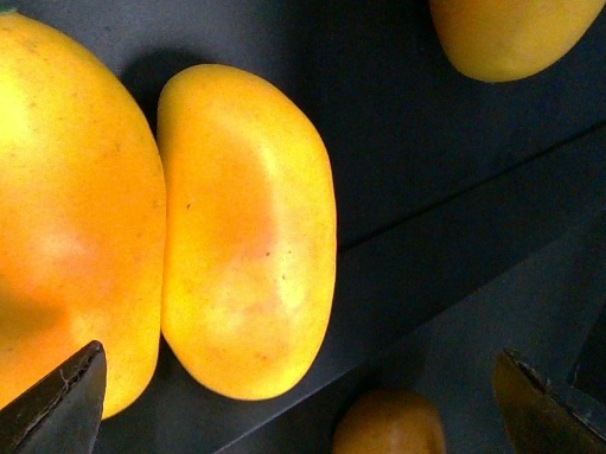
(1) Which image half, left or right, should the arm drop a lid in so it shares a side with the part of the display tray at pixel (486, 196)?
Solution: right
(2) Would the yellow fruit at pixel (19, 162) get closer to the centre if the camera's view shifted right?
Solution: no
